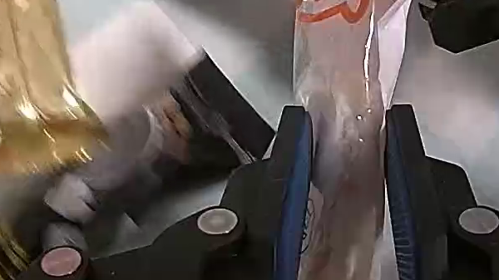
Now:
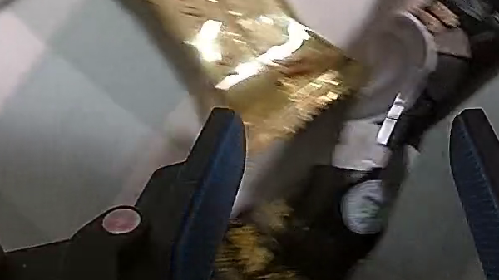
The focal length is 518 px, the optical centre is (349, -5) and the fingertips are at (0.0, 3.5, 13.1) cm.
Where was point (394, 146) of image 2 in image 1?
[101, 212]
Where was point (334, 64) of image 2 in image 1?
[91, 131]
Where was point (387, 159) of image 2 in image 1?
[92, 218]
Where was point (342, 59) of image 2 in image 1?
[99, 130]
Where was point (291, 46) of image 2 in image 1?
[63, 106]
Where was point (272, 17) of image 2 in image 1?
[54, 77]
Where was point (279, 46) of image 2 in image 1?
[54, 102]
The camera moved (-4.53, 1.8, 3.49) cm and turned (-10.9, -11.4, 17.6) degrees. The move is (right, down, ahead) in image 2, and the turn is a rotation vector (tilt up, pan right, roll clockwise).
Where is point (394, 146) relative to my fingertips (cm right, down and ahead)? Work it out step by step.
Same point in image 1: (101, 212)
Lens distortion: too large to triangulate
Depth ≈ 14.0 cm
Right of the camera = (x − centre x) × depth ÷ focal length = (394 − 349) × 14.0 ÷ 518 = 1.2 cm
Down from the camera = (y − centre y) × depth ÷ focal length = (146 − (-5)) × 14.0 ÷ 518 = 4.1 cm
Offset = (right, down, depth) − fingertips = (1.2, 4.1, 14.0) − (0.0, 3.5, 13.1) = (1.2, 0.6, 0.9) cm
Between the fingers? maybe
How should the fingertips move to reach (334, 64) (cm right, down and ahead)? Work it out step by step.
Same point in image 1: (91, 131)
Lens distortion: too large to triangulate
Depth ≈ 16.9 cm
Right of the camera = (x − centre x) × depth ÷ focal length = (334 − 349) × 16.9 ÷ 518 = -0.5 cm
Down from the camera = (y − centre y) × depth ÷ focal length = (64 − (-5)) × 16.9 ÷ 518 = 2.3 cm
Offset = (right, down, depth) − fingertips = (-0.5, 2.3, 16.9) − (0.0, 3.5, 13.1) = (-0.5, -1.2, 3.8) cm
Between the fingers? no
